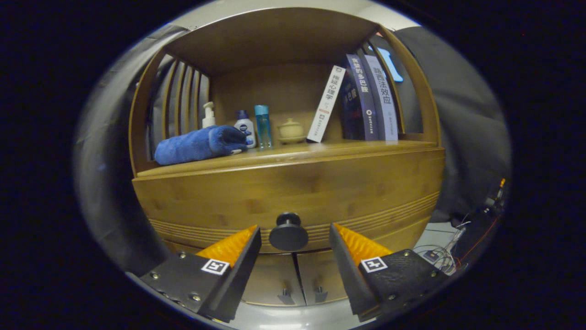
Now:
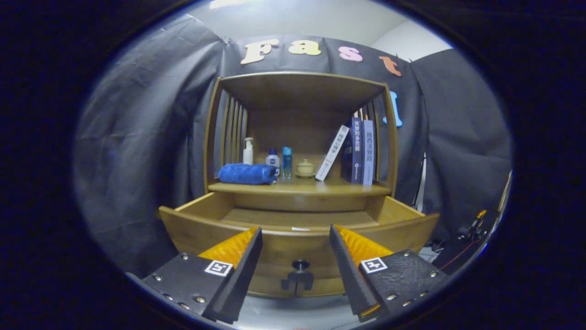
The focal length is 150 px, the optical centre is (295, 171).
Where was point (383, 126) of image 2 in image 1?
hidden
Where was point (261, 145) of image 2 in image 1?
[229, 111]
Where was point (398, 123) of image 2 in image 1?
[398, 78]
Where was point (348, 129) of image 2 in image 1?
[344, 69]
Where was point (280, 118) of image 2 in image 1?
[250, 77]
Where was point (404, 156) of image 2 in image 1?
[413, 116]
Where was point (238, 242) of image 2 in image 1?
on the gripper
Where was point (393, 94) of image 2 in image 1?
[385, 51]
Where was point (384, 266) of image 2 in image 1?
on the gripper
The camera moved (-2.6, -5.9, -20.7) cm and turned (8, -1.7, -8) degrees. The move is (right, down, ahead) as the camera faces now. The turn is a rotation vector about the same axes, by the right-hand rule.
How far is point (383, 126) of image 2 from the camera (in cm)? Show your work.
Match in image 1: hidden, so can't triangulate
Estimated depth ~ 76.8 cm
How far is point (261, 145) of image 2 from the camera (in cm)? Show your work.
Match in image 1: (229, 111)
Lens distortion: too large to triangulate
Estimated depth ~ 71.8 cm
